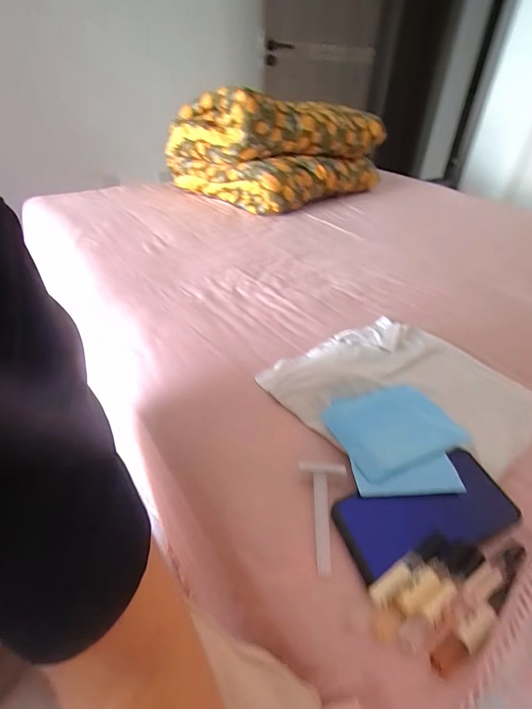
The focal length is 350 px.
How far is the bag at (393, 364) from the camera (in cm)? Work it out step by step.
Opposite edges: (255, 376), (531, 434)
True size across the view ≈ 35.3 cm
Size in the image = sqrt((531 - 255)^2 + (434 - 376)^2) = 282 px
Distance from the camera = focal length * true size / size in the image = 350 * 35.3 / 282 = 43.8 cm
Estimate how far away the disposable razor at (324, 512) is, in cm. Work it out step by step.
Opposite edges: (322, 463), (322, 575)
True size across the view ≈ 10.1 cm
Size in the image = 575 - 463 = 112 px
Distance from the camera = focal length * true size / size in the image = 350 * 10.1 / 112 = 31.6 cm
